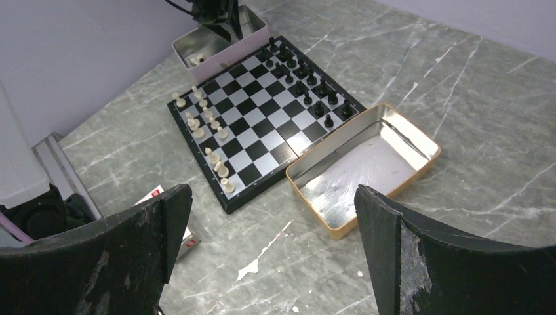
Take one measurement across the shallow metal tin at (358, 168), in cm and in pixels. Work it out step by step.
True size ≈ 19.5 cm
Endpoints: (308, 207), (414, 125)
Size in pixels = √((414 - 308)² + (207 - 125)²) = 134 px
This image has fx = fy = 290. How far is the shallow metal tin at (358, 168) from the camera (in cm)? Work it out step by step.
Depth = focal length × true size / size in pixels = 290 × 19.5 / 134 = 42.2 cm
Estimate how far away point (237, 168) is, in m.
0.464
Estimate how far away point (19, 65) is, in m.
0.516
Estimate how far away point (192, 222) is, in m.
0.449
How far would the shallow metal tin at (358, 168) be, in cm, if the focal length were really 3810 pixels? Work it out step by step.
Depth = focal length × true size / size in pixels = 3810 × 19.5 / 134 = 554.4 cm
